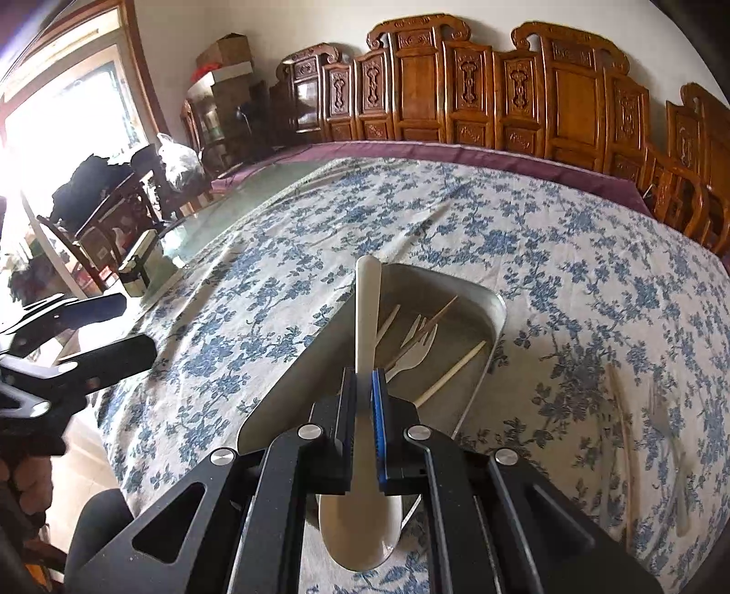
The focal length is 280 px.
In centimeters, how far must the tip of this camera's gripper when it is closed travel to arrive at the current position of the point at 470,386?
12.4

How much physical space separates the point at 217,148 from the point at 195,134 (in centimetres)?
26.3

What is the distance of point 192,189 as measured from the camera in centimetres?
139.5

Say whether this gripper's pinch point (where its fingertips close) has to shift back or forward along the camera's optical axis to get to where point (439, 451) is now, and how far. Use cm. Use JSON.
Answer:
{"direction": "back", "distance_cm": 6.0}

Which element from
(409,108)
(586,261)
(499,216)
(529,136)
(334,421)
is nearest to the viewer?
(334,421)

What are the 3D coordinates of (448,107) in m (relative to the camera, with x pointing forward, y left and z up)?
(0.958, -0.370, 0.876)

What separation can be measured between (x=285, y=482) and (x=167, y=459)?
25.3 cm

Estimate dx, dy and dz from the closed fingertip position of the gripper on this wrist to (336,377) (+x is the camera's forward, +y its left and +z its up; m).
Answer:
(0.108, 0.024, -0.023)

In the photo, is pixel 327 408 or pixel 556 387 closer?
pixel 327 408

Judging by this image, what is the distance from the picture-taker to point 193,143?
4.543 feet

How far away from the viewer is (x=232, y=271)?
0.402m

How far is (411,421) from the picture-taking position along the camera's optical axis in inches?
3.51

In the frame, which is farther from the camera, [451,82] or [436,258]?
[451,82]

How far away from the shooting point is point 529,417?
0.183m

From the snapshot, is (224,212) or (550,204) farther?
(224,212)

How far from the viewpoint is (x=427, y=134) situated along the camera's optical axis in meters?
1.086

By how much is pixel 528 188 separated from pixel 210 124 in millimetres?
1873

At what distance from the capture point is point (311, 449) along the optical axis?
7.3 centimetres

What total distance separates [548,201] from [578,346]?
0.313 metres

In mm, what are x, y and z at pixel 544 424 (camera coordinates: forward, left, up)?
(175, -143, -92)

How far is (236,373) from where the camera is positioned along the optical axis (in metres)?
0.266

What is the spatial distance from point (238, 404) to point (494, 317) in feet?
0.797

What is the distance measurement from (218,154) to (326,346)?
5.563 feet

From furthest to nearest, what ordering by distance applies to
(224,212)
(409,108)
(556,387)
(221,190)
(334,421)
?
(221,190)
(409,108)
(224,212)
(556,387)
(334,421)

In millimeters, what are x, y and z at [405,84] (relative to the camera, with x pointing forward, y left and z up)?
(993, -195, 1043)

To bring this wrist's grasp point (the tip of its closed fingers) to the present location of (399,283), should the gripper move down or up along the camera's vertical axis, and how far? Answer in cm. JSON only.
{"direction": "up", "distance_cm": 6.0}

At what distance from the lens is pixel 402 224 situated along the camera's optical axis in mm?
399
